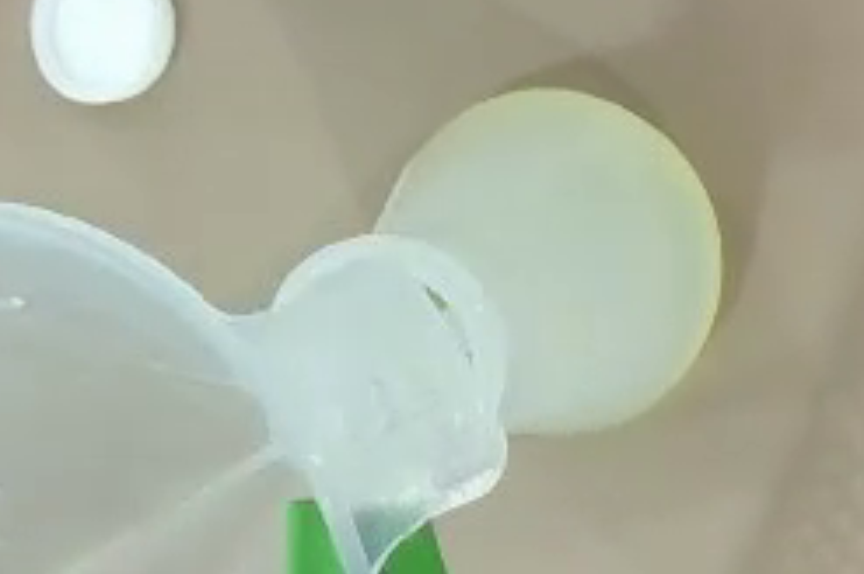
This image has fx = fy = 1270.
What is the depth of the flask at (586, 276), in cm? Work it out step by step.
Physical span ≈ 10.7 cm
Endpoints: (473, 105), (667, 397)
Apparent span = √((667 - 473)² + (397 - 105)²) = 351 px
Distance from the camera = focal length · physical span / apparent span = 1270 · 10.7 / 351 = 38.7 cm
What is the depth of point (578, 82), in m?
0.382
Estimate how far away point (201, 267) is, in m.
0.440
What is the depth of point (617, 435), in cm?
39.0
